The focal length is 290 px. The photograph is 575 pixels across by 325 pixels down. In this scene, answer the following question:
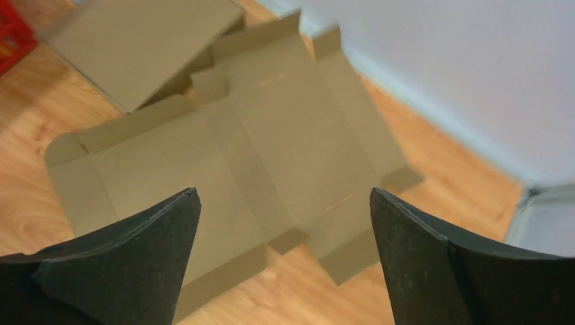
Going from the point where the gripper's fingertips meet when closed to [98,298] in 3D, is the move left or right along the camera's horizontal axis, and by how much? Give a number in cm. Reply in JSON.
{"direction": "left", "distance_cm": 3.0}

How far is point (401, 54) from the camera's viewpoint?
53.0 centimetres

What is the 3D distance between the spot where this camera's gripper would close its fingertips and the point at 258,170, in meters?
0.355

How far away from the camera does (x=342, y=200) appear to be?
51.7cm

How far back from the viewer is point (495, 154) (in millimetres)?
597

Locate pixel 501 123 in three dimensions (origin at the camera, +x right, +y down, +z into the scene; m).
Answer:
(0.400, -0.069, 0.531)

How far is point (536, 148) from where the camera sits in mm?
535

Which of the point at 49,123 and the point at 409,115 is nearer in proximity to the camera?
the point at 49,123

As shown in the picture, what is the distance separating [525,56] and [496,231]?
13.05 inches

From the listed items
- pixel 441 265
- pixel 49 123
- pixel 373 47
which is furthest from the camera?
pixel 373 47

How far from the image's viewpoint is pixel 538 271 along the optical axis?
3.8 centimetres

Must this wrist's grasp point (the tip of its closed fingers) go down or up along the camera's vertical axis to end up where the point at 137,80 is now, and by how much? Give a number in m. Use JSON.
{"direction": "up", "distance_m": 0.139}

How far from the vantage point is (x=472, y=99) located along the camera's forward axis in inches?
20.59

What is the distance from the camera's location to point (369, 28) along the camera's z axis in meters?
0.521

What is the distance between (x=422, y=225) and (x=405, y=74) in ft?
1.814

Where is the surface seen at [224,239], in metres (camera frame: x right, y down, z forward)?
(-0.096, 0.125, 0.464)

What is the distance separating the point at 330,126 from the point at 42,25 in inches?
20.67

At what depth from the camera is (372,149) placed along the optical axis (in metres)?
0.549

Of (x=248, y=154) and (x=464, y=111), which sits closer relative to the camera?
(x=248, y=154)

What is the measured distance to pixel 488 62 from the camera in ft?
1.467

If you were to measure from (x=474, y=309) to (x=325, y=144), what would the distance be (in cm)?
48.8

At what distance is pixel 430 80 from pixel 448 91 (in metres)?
0.039

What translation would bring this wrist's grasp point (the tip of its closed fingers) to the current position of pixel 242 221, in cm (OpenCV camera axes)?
(-6.3, 8.2, 32.9)

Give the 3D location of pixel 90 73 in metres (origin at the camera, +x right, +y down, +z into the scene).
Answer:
(-0.285, -0.129, 0.424)

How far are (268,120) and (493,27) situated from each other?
361 millimetres

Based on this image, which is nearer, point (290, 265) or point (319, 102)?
point (290, 265)

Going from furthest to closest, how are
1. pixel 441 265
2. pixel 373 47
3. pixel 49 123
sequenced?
pixel 373 47 → pixel 49 123 → pixel 441 265
